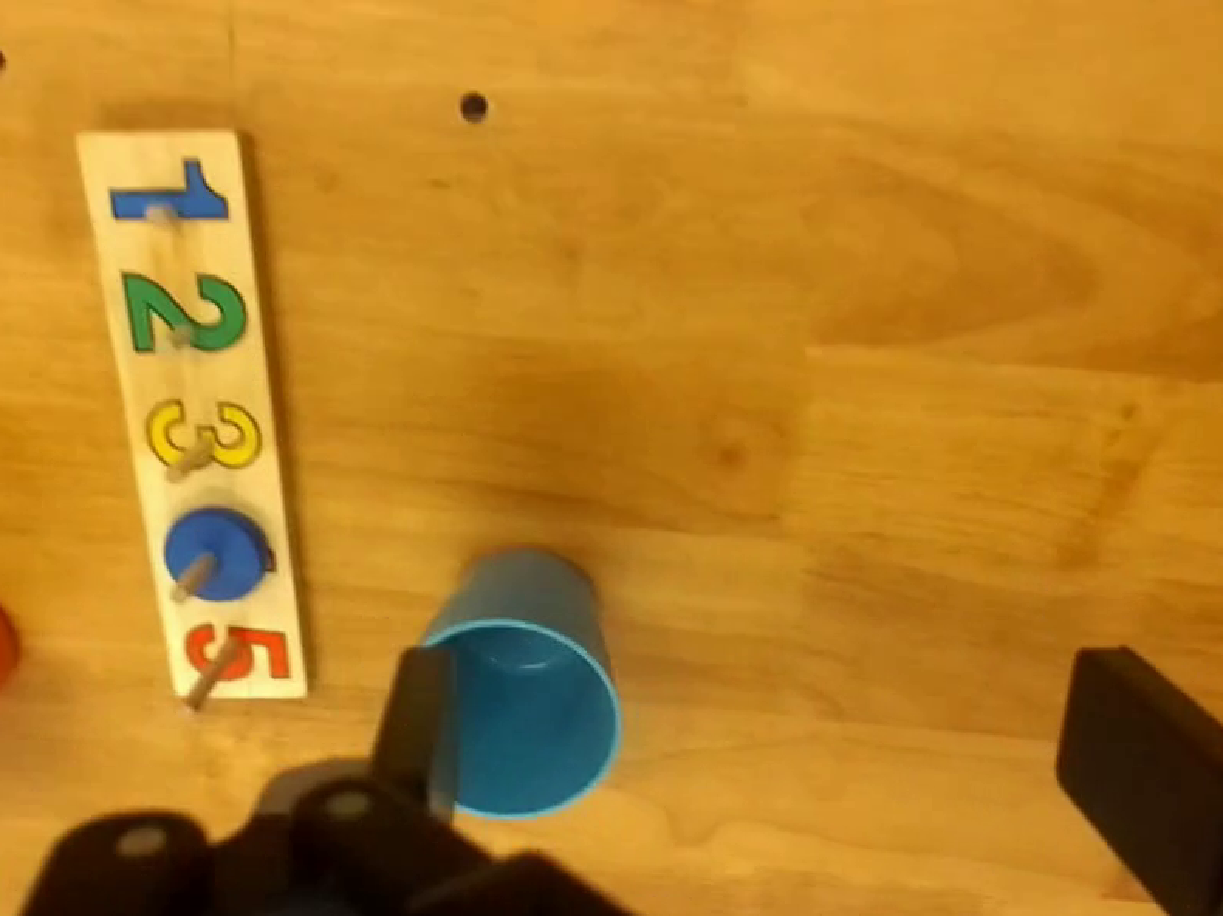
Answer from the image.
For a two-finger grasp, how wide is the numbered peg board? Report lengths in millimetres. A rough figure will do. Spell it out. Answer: Fifty-four millimetres.
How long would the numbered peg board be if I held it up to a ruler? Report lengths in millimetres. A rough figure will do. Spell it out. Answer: Two hundred twelve millimetres.
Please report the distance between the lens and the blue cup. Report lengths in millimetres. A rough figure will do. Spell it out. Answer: Three hundred eighty-seven millimetres.
